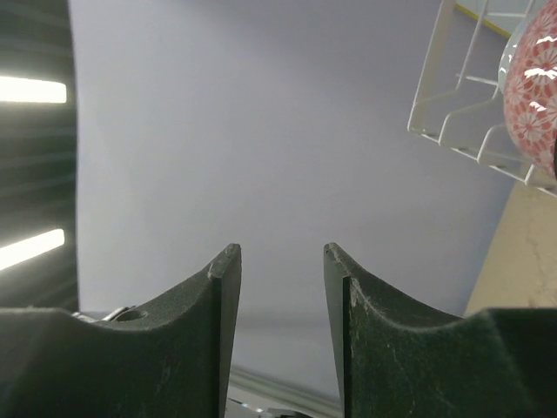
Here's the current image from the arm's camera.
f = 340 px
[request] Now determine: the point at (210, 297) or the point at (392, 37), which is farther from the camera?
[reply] point at (392, 37)
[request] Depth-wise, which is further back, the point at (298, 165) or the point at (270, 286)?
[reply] point at (270, 286)
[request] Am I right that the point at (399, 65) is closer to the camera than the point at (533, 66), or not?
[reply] no
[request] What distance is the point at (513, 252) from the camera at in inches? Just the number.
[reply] 19.7
